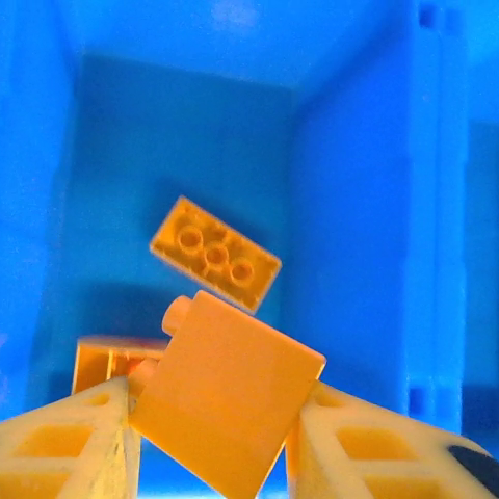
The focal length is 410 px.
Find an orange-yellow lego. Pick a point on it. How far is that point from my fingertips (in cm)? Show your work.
Where the fingertips would meet: at (211, 376), depth ≈ 9.5 cm
Orange-yellow lego: at (221, 399), depth ≈ 8.1 cm
Forward = object depth - fingertip depth = 8.1 - 9.5 = -1.4 cm
Right of the fingertips ≈ 0.2 cm
Down from the fingertips ≈ 0.0 cm
Total distance = √(forward² + right² + down²) = √((-1.4)² + 0.2² + 0.0²) = 1.4 cm
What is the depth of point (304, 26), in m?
0.192
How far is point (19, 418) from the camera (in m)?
0.070
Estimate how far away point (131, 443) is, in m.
0.077
